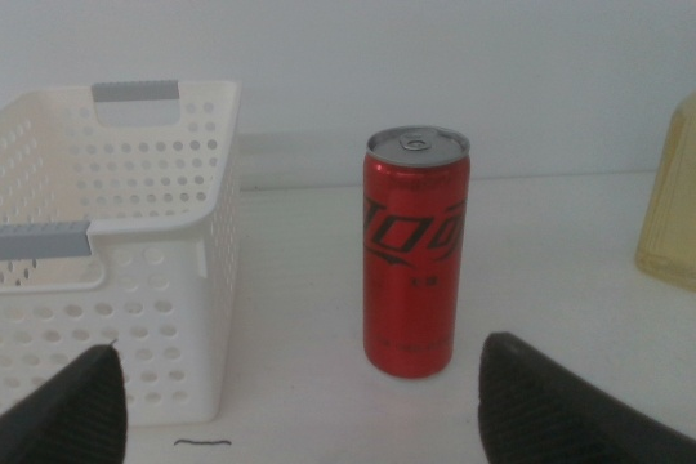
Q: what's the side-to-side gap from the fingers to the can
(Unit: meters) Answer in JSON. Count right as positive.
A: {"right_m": 0.065}
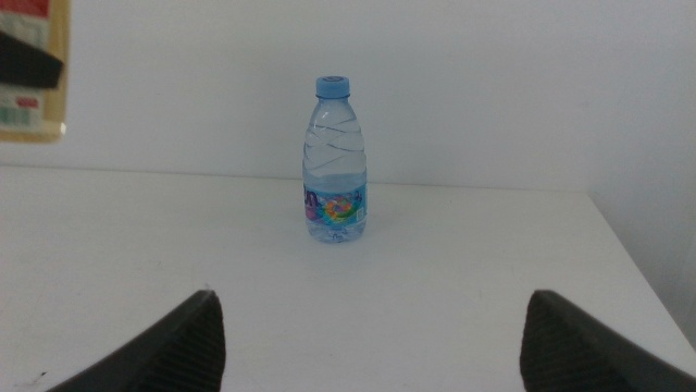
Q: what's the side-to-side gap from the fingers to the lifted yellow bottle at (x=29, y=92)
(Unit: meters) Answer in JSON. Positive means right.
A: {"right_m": -0.208}
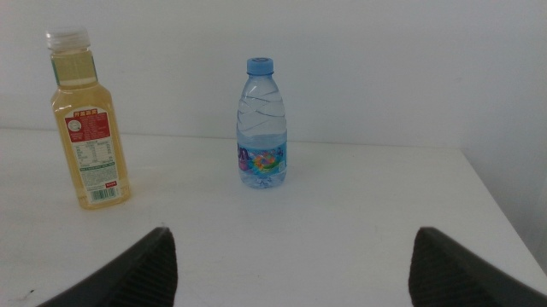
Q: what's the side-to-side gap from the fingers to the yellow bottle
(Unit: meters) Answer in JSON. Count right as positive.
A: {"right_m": -0.208}
